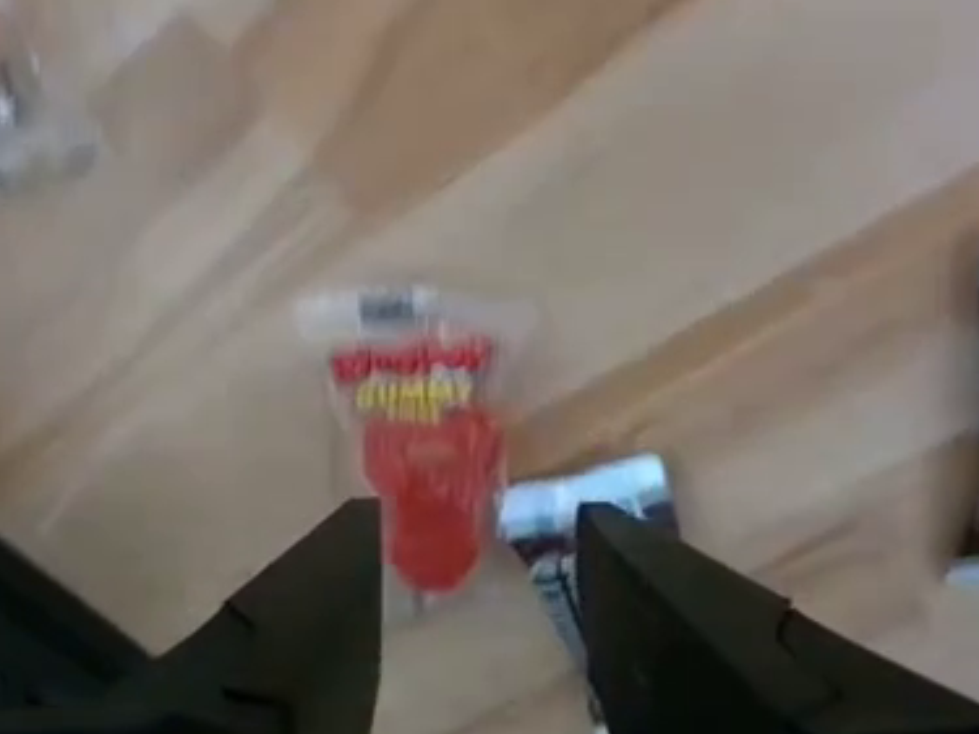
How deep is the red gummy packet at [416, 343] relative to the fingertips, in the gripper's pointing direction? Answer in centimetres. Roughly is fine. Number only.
4
